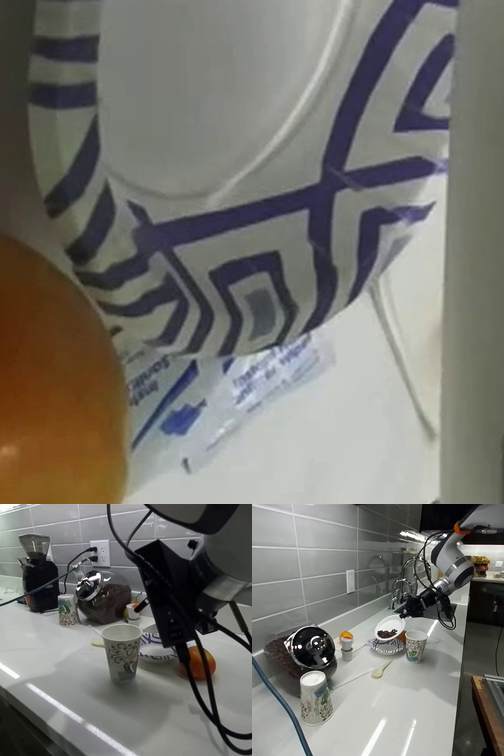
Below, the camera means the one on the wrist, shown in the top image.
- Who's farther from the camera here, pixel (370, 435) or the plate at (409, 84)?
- pixel (370, 435)
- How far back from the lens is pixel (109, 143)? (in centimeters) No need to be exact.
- 29 centimeters
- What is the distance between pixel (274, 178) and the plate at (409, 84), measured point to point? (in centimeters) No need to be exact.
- 5 centimeters
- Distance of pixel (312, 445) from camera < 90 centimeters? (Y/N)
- Y
